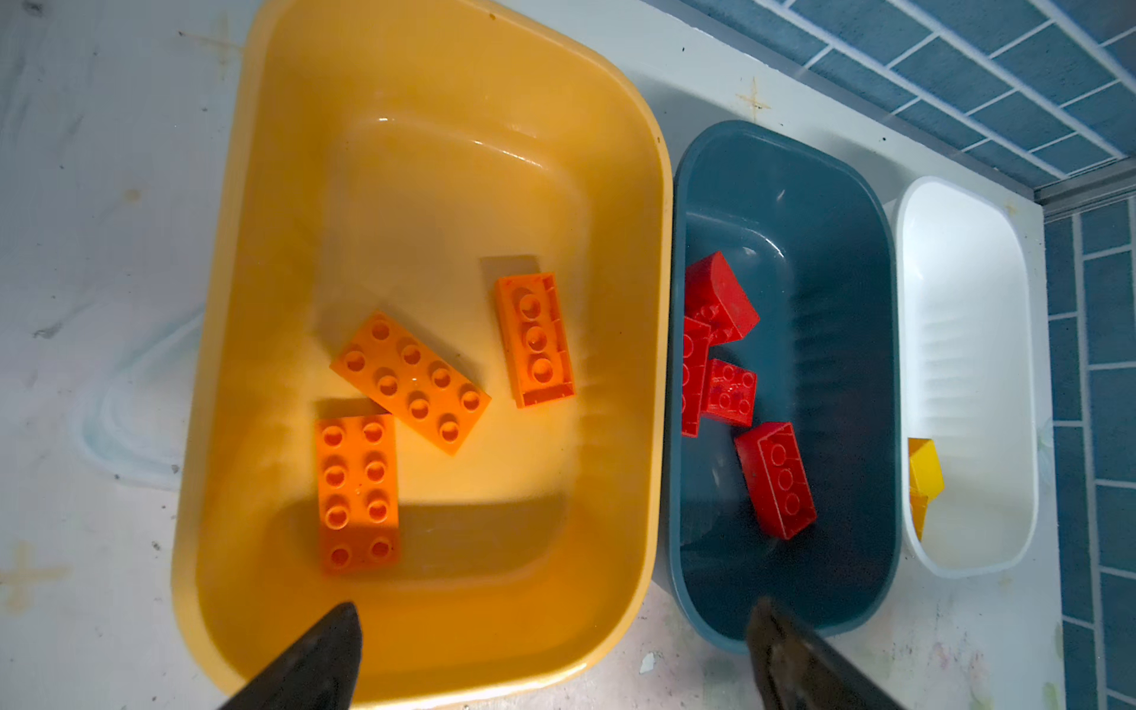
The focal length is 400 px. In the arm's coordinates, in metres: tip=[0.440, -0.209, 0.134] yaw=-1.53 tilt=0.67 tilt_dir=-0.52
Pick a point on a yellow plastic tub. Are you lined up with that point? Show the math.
Yellow plastic tub: pixel (431, 184)
Spot straight below the gripper: (459, 512)
Gap right in the image ≈ -0.019 m
Gap up in the image ≈ 0.157 m
Image right, in the arm's axes = (cos(yaw), sin(yaw)) = (cos(-1.53), sin(-1.53)) = (0.041, -0.999)
Image up, in the arm's axes = (-sin(yaw), cos(yaw)) = (0.999, 0.041)
Move = gap right · image right + gap up · image up = -0.019 · (0.041, -0.999) + 0.157 · (0.999, 0.041) = (0.156, 0.025) m
Target = tip + move = (0.440, -0.209) + (0.156, 0.025) = (0.596, -0.184) m
Distance to move = √(0.156² + 0.025²) = 0.158 m
Lined up (within 0.02 m)? 0.158 ≥ 0.02, so no
